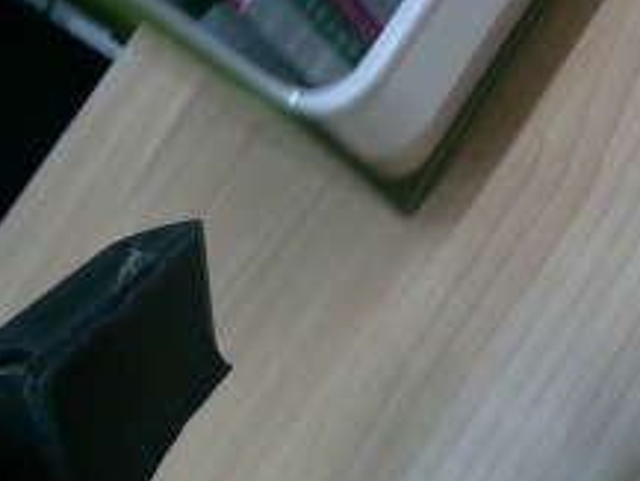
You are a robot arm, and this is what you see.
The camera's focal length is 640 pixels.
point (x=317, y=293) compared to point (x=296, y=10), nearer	point (x=296, y=10)
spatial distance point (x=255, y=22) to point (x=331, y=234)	8.6 cm
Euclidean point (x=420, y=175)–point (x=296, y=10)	6.8 cm
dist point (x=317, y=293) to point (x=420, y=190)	4.7 cm
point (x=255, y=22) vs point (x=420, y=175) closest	point (x=255, y=22)
